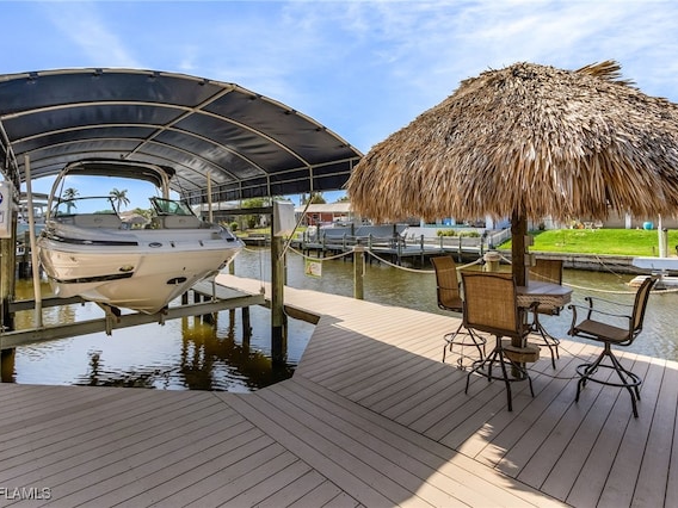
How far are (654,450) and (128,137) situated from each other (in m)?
7.02

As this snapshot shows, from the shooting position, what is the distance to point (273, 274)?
5.98 m

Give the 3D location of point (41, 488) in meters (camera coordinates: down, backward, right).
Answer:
(1.32, -2.14, -1.67)

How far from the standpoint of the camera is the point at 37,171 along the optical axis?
7.10m

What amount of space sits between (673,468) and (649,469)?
15cm

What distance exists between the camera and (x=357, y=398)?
3221mm

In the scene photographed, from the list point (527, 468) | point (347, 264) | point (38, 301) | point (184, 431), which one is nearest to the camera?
point (527, 468)

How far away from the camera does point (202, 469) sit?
7.56 feet

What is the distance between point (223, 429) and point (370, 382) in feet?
4.60

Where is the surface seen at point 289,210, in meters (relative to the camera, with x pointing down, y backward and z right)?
(-0.65, -5.55, -0.73)

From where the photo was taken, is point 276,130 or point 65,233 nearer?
point 65,233

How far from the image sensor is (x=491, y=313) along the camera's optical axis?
3.01m

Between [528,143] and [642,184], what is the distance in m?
0.74

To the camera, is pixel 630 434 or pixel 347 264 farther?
pixel 347 264

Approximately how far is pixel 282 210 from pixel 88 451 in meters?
3.61

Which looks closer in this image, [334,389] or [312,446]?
[312,446]

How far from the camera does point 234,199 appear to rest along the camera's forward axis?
8.74 m

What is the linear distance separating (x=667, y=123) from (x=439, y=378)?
279cm

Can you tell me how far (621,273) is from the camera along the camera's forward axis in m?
12.8

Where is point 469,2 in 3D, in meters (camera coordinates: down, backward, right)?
(-3.55, -5.19, 1.85)

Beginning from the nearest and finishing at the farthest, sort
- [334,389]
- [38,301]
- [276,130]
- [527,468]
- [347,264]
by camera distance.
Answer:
[527,468] < [334,389] < [38,301] < [276,130] < [347,264]

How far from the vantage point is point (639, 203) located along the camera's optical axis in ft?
7.91

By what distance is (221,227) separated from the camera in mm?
5198
